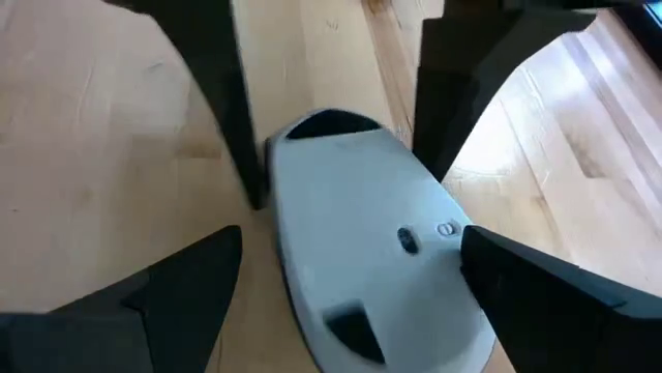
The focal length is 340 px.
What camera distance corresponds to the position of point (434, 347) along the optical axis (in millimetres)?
88

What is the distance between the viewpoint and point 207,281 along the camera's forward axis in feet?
0.266

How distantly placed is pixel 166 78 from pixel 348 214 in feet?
0.385

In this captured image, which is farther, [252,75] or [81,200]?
[252,75]

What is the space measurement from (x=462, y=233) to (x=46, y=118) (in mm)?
166

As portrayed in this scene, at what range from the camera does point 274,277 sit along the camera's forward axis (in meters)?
0.134

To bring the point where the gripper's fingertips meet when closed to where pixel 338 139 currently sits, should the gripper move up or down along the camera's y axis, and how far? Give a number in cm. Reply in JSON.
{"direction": "up", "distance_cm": 3.5}

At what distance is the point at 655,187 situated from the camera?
24.4 centimetres

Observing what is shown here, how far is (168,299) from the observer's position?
65mm

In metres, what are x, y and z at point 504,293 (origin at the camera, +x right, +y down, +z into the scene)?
(0.045, 0.028, 0.086)

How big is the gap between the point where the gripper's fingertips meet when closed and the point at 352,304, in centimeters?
2.4

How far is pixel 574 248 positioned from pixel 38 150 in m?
0.265

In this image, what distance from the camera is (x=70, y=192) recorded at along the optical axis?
125 millimetres

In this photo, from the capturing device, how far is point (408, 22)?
0.244m

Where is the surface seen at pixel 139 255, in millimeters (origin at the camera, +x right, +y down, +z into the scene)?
(-70, 25, 123)

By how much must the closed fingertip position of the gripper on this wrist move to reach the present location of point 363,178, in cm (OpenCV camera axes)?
(0.1, -2.1, 0.5)

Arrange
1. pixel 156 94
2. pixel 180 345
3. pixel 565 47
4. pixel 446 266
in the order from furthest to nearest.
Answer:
pixel 565 47 → pixel 156 94 → pixel 446 266 → pixel 180 345

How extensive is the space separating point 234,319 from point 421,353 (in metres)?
0.069

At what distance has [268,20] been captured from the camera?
0.200 metres

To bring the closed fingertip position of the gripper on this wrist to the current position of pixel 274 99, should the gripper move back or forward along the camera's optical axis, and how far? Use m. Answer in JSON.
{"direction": "forward", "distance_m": 0.065}

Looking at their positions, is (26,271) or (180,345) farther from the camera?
(26,271)

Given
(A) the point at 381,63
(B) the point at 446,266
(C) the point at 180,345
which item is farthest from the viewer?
(A) the point at 381,63

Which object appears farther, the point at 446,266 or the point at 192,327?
the point at 446,266

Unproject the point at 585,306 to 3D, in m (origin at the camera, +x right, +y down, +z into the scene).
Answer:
(0.048, 0.023, 0.063)

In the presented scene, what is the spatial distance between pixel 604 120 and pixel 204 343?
0.323 m

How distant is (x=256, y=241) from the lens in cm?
13.8

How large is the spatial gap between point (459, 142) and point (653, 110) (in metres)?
0.297
